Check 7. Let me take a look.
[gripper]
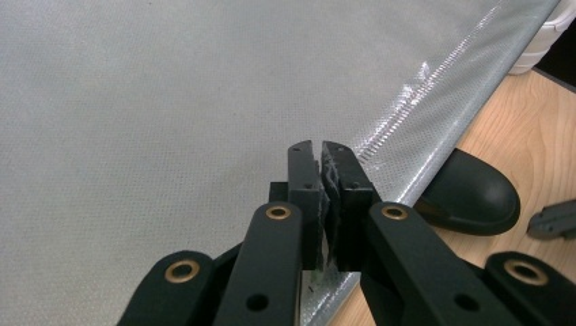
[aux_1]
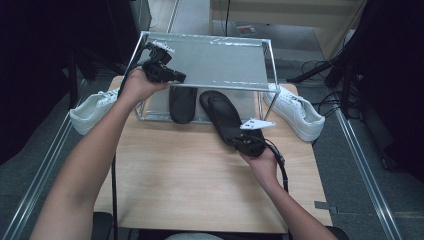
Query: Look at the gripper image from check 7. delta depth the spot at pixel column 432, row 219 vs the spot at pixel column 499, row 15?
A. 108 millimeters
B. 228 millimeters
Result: A
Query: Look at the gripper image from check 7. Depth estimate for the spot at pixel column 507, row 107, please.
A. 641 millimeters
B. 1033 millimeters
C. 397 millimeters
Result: C
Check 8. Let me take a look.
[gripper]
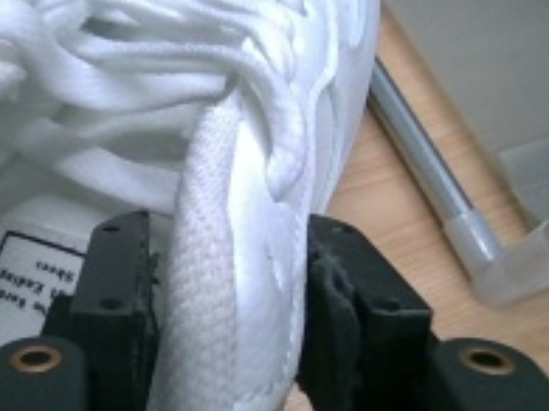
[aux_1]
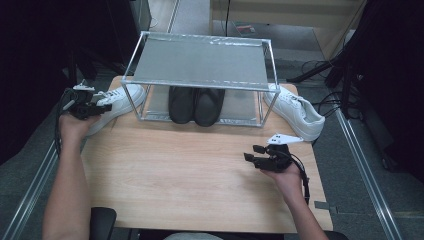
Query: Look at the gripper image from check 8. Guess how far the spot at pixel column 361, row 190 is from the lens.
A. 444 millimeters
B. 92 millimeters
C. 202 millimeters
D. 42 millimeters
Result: C
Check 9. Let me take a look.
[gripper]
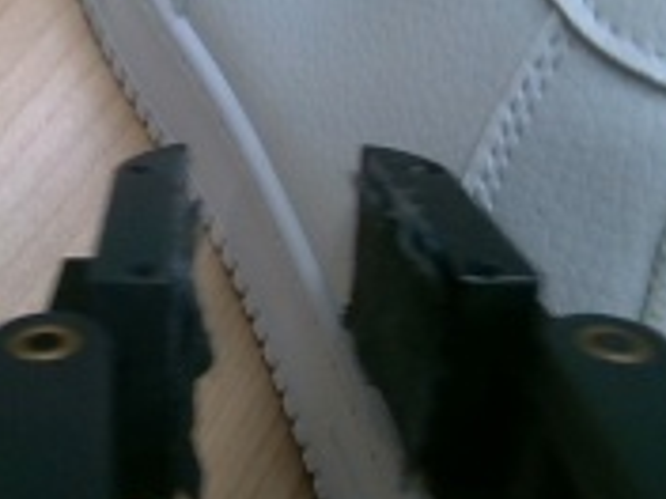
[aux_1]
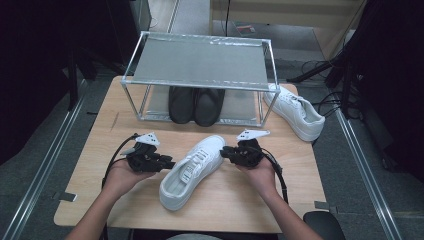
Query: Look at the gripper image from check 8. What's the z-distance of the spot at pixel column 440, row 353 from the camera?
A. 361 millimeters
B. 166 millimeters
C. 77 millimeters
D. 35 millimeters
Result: C
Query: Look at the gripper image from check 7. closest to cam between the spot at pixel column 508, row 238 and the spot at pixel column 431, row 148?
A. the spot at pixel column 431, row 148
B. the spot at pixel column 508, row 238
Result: A
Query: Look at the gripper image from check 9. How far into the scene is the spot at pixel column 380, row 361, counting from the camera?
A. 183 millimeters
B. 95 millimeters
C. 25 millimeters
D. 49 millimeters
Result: B
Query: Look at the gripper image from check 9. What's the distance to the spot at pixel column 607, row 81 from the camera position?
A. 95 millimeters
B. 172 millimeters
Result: A
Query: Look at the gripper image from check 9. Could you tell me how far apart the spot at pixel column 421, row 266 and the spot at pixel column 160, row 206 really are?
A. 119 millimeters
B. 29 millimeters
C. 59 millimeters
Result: B
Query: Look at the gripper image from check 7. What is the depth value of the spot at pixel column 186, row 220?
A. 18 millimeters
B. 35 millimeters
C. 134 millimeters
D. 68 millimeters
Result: C
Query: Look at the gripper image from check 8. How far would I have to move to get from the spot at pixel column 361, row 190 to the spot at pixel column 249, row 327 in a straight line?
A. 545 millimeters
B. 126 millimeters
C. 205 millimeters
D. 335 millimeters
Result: B
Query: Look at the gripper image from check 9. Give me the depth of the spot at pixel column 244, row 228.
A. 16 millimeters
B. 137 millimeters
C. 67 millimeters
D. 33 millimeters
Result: B
